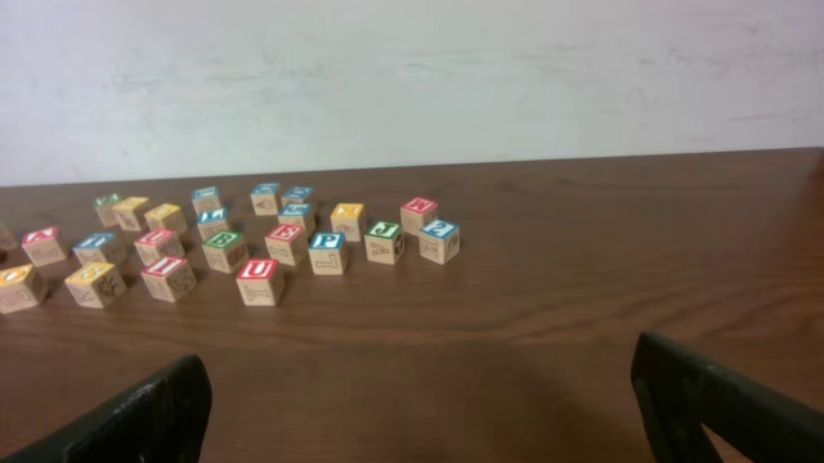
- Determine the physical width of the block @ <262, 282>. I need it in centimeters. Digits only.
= 3.9
